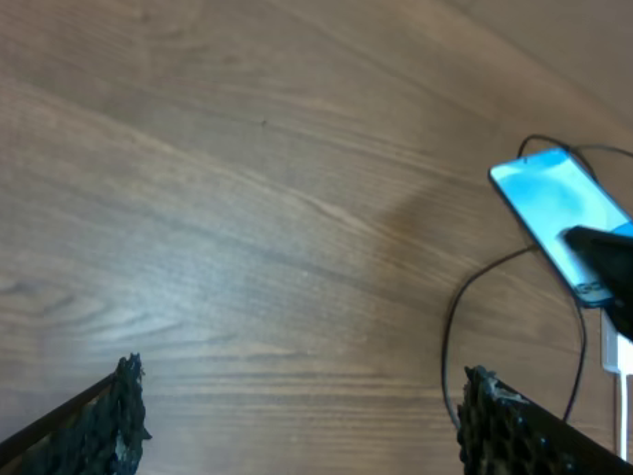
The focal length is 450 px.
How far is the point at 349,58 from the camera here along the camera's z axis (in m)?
0.552

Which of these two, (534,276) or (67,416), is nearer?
(67,416)

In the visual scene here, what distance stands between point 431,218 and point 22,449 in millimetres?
540

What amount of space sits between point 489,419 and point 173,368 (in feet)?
1.170

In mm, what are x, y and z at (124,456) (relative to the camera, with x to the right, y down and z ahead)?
(-38, 44, 88)

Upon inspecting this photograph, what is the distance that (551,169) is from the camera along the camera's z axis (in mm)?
407

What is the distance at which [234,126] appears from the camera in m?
0.464

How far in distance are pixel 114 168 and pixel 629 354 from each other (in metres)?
0.730

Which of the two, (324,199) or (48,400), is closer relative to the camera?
(48,400)

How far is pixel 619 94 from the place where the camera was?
0.778 meters

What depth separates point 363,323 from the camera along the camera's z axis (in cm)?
49.2

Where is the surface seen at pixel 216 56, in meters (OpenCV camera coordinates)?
(-0.107, -0.192, 0.470)

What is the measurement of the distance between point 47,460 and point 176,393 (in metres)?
0.358

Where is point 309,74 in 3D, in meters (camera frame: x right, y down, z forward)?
(-0.008, -0.190, 0.520)

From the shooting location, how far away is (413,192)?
559mm

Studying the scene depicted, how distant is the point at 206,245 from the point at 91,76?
0.620 feet

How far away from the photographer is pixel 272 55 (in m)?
0.503

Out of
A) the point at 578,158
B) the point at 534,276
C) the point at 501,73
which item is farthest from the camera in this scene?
the point at 578,158

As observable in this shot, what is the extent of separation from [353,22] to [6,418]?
553 mm

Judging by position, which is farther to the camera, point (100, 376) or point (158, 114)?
point (158, 114)

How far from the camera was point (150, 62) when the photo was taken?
43.6 cm

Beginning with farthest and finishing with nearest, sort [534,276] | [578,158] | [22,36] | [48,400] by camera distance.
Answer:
[578,158] → [534,276] → [22,36] → [48,400]

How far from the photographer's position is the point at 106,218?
39.2 centimetres
